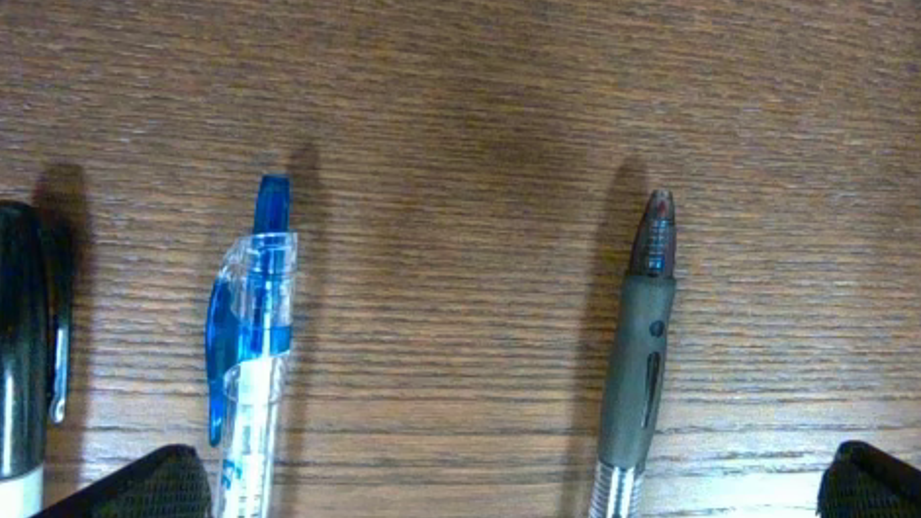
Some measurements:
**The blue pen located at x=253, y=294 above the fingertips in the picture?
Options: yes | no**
yes

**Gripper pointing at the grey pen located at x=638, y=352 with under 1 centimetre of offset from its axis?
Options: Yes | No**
No

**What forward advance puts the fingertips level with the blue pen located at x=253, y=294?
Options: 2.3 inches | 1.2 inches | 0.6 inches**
1.2 inches

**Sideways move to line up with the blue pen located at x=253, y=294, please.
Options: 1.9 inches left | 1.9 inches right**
1.9 inches left

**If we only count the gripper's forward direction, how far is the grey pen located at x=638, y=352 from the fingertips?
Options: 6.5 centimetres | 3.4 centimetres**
3.4 centimetres

